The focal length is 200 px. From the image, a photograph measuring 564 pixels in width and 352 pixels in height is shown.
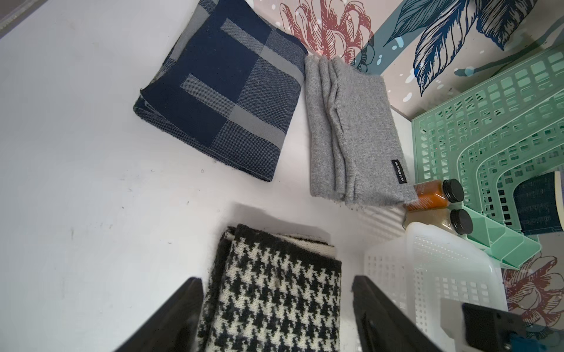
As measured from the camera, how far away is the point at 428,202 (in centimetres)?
40.5

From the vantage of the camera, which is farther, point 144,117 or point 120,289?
point 144,117

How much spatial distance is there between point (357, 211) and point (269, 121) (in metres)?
0.241

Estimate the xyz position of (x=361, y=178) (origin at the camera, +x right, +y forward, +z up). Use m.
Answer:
(0.146, 0.350, -0.011)

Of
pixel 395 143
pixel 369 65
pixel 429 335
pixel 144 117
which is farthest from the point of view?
pixel 369 65

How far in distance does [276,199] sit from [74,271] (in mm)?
254

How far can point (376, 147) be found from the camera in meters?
0.413

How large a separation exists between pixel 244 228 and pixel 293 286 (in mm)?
98

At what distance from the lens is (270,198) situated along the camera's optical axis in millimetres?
329

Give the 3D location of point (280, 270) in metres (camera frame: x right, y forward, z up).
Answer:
(0.003, 0.263, -0.123)

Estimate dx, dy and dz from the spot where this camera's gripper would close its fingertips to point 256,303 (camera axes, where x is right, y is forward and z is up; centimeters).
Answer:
(-2.6, 13.7, -9.4)

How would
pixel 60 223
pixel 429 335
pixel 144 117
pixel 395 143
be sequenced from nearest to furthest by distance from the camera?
pixel 60 223, pixel 144 117, pixel 429 335, pixel 395 143

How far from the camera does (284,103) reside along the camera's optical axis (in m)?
0.362

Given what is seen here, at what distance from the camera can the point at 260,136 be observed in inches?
12.93

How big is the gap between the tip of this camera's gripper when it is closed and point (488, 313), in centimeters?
19.1

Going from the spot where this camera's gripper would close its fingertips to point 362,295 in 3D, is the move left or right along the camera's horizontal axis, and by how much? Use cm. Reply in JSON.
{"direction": "right", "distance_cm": 3.6}

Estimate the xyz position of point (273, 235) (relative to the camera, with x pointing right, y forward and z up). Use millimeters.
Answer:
(-7, 265, -79)

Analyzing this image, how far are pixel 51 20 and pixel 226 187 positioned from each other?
0.317m

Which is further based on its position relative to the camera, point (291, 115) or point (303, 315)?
point (291, 115)

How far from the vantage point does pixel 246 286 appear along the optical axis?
23.1 cm

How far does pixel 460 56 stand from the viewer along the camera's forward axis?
0.465 metres

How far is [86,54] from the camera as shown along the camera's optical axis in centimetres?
27.5

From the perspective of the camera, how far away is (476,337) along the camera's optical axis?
16.1 cm

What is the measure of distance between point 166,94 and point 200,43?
11.2 cm

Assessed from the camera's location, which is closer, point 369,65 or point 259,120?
point 259,120

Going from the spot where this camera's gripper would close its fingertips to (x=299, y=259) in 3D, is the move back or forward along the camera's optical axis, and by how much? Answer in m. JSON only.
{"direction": "forward", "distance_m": 0.182}

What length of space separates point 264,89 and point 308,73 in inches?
4.27
